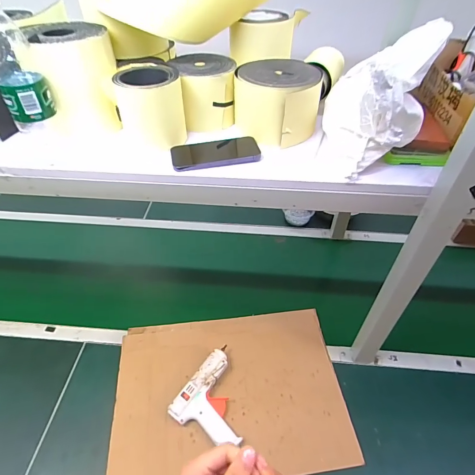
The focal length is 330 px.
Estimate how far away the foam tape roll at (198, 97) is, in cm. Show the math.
Endpoints: (201, 53), (201, 132)
True size ≈ 15.0 cm
Size in pixels = 132 - 53 = 79 px
Distance from the camera = focal length · true size / size in pixels = 330 · 15.0 / 79 = 62.7 cm
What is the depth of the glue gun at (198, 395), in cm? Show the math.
Endpoints: (216, 348), (216, 445)
True size ≈ 21.4 cm
Size in pixels = 445 - 348 = 97 px
Distance from the camera = focal length · true size / size in pixels = 330 · 21.4 / 97 = 72.8 cm
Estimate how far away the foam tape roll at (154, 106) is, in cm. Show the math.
Endpoints: (149, 64), (149, 146)
True size ≈ 14.1 cm
Size in pixels = 146 - 64 = 82 px
Distance from the camera = focal length · true size / size in pixels = 330 · 14.1 / 82 = 56.7 cm
